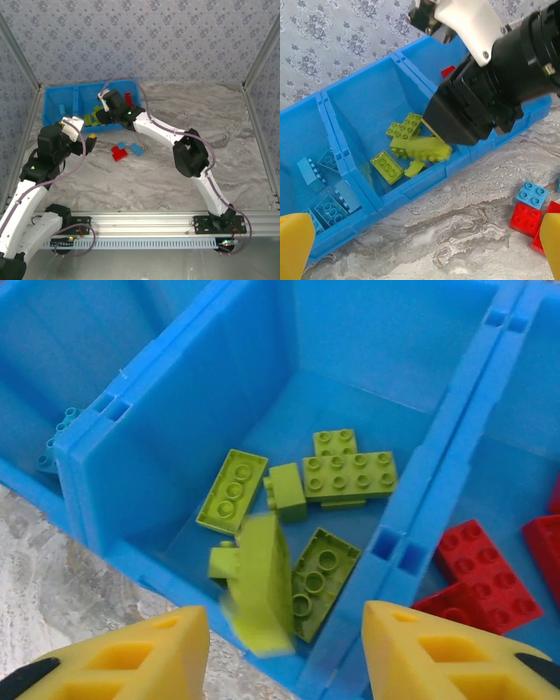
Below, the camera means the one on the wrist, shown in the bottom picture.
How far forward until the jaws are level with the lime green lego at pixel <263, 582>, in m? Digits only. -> 0.048
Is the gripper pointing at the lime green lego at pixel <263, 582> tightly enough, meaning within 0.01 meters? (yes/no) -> no
